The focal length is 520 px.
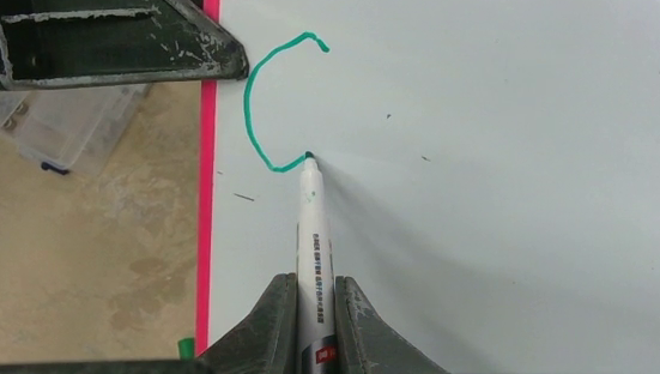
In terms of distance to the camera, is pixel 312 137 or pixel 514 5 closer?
pixel 514 5

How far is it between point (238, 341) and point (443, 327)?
0.314 feet

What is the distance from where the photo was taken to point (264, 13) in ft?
0.585

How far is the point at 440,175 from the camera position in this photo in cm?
16.5

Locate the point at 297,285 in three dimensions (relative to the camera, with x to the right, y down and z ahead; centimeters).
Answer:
(-0.8, 2.5, 13.1)

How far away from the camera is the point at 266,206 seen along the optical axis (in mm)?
184

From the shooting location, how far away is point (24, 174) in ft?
1.319

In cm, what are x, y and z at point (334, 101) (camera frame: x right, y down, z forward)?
(0.2, -2.9, 17.5)

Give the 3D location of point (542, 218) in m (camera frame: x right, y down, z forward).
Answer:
(0.063, 0.010, 0.155)

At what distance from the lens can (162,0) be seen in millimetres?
176

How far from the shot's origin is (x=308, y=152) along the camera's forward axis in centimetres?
17.8

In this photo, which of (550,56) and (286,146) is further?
(286,146)

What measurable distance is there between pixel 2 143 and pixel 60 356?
18.7 cm

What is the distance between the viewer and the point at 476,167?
0.161m

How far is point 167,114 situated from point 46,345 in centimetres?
18.2

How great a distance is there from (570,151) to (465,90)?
35 millimetres

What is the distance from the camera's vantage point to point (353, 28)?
0.558ft

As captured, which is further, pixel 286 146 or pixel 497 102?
pixel 286 146

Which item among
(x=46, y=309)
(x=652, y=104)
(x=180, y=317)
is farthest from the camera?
(x=46, y=309)

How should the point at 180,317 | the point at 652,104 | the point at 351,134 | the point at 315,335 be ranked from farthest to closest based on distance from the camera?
the point at 180,317, the point at 351,134, the point at 652,104, the point at 315,335

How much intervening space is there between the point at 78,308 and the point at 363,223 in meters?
0.266

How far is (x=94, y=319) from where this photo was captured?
346 millimetres

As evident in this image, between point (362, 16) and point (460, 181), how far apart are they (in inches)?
2.42
